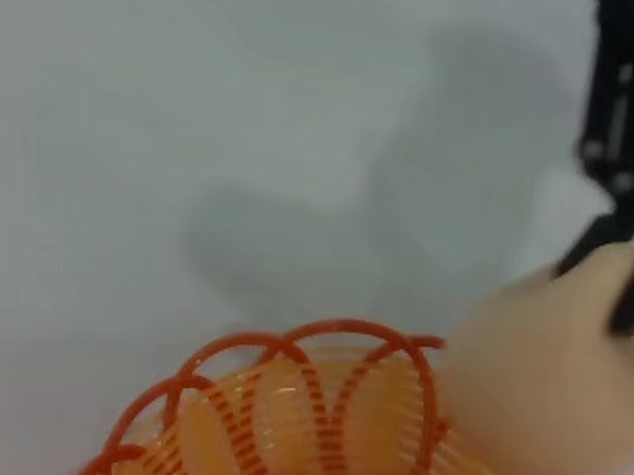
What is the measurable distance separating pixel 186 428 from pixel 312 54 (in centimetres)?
24.4

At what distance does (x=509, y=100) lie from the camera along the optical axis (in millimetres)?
553

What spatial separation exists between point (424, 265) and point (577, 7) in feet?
0.73

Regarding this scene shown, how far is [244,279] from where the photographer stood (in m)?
0.43

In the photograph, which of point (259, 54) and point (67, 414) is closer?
point (67, 414)

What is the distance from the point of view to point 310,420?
35.9 cm

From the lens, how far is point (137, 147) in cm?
46.3

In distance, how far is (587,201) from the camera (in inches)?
20.38

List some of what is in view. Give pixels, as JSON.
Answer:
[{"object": "pastry", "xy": [558, 387]}]

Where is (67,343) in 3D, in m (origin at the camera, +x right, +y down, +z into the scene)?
(-0.078, 0.033, 0.390)

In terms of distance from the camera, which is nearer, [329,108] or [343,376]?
[343,376]

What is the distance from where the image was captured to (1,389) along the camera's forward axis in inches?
14.59

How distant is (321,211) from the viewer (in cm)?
46.7

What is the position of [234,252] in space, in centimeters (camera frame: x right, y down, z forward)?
(-2.9, 0.5, 43.9)

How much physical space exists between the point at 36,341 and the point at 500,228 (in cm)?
19.2

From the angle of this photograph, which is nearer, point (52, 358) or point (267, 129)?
point (52, 358)

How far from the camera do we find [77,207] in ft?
1.42

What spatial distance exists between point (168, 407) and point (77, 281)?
94 mm
